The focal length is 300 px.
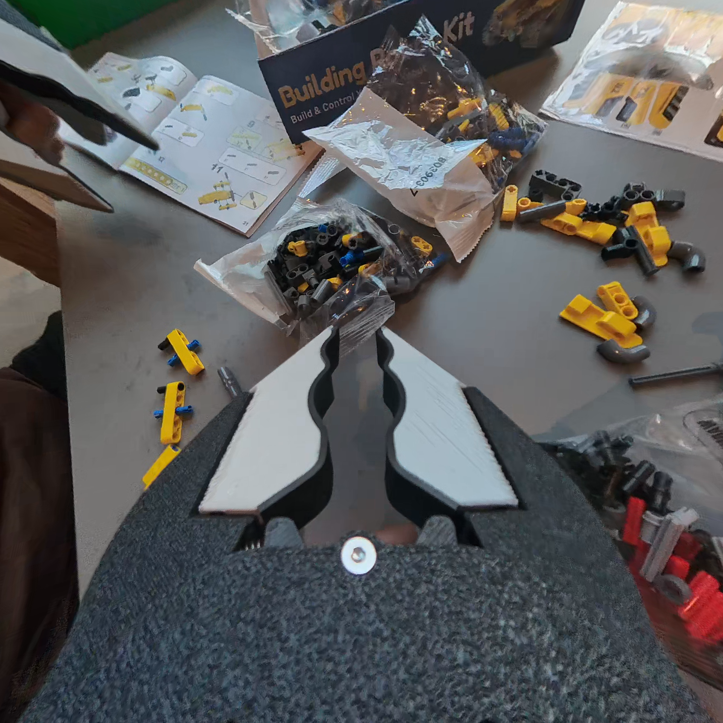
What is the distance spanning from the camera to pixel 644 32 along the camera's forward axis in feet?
0.729

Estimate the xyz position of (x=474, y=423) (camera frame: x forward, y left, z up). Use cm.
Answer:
(8.4, -3.1, -1.7)

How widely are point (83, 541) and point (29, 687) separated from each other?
0.559 ft

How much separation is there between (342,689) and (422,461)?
42 mm

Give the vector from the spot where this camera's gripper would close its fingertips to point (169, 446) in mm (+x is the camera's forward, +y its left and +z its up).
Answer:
(33, 117, -66)

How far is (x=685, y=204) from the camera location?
0.177 m

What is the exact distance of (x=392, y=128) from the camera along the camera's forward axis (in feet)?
0.610

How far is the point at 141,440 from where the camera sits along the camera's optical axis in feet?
0.647

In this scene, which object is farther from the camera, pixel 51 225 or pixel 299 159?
pixel 51 225

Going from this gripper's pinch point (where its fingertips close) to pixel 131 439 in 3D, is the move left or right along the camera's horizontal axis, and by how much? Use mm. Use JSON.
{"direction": "left", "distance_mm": 150}

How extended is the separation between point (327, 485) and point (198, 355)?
0.576 feet

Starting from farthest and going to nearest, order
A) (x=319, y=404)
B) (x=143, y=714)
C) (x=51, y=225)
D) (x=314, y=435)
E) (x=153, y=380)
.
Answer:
(x=51, y=225)
(x=153, y=380)
(x=319, y=404)
(x=314, y=435)
(x=143, y=714)

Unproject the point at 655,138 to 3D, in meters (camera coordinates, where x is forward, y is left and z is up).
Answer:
(0.194, -0.188, 0.143)

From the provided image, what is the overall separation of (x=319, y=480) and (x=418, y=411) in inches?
1.35

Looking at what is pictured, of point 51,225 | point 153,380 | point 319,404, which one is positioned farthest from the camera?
point 51,225

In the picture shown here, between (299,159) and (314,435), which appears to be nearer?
(314,435)

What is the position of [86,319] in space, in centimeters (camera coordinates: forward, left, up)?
(24.1, 21.9, 3.3)

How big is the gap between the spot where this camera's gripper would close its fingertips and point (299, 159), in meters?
0.188

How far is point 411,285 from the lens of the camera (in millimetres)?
177

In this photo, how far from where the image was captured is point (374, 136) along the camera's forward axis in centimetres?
18.7

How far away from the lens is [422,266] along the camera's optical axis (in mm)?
180

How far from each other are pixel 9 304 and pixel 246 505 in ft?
6.353

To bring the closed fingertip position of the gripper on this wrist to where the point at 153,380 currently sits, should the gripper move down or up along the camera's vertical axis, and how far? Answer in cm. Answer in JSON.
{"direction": "down", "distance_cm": 2.7}

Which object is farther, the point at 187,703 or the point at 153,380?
the point at 153,380

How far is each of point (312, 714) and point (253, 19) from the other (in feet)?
1.196

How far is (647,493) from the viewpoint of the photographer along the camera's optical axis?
11.1 centimetres

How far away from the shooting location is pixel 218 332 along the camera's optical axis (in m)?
0.213
